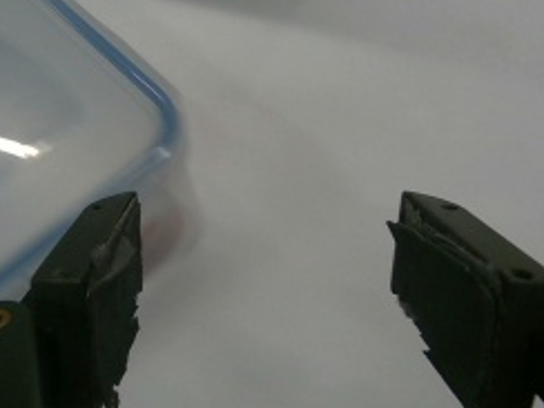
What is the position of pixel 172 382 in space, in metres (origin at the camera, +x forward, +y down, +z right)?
(0.167, 0.062, -0.035)

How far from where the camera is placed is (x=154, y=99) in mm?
219

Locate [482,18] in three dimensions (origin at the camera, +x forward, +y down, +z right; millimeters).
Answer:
(239, -88, 100)

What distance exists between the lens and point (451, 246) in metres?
0.085

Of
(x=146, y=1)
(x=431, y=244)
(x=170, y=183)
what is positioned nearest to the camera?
(x=431, y=244)

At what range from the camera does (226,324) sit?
0.176 m

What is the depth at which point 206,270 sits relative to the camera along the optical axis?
0.186m

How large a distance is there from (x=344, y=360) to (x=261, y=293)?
37 millimetres

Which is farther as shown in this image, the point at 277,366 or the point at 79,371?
the point at 277,366

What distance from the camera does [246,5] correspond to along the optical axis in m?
0.251

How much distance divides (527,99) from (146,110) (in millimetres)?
166

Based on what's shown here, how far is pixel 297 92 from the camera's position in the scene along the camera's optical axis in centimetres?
22.4

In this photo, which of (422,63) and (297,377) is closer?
(297,377)

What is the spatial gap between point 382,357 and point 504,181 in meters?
0.087

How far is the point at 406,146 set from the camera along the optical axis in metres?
0.208

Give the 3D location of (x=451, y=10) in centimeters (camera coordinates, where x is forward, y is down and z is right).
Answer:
(24.3, -9.4, 8.6)

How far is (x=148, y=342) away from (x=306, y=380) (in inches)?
2.28

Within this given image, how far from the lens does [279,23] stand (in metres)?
0.244

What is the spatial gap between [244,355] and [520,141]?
141mm

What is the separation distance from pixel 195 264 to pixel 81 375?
0.119 m

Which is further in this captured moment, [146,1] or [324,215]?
[146,1]

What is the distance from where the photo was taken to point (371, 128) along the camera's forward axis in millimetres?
213

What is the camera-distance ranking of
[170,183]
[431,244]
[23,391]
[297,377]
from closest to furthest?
[23,391], [431,244], [297,377], [170,183]
